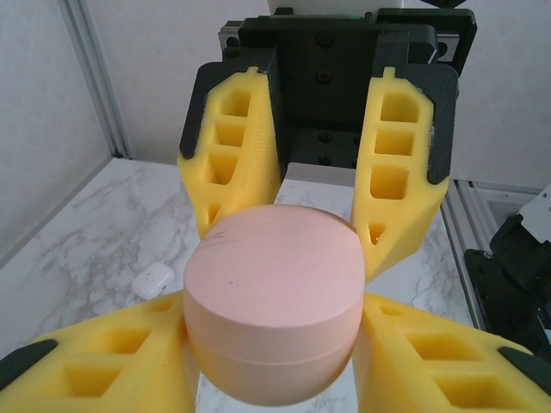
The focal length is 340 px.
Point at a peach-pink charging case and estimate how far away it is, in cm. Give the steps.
Position in the image: (274, 275)
Edge pixels: (183, 302), (361, 307)
Span in pixels = √((361 − 183)² + (307 − 302)²) = 178 px
Physical span ≈ 3.7 cm
Distance from the camera = focal length × physical span / span in pixels = 340 × 3.7 / 178 = 7.1 cm
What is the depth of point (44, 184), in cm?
62.9
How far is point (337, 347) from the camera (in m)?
0.07
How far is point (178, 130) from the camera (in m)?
0.78
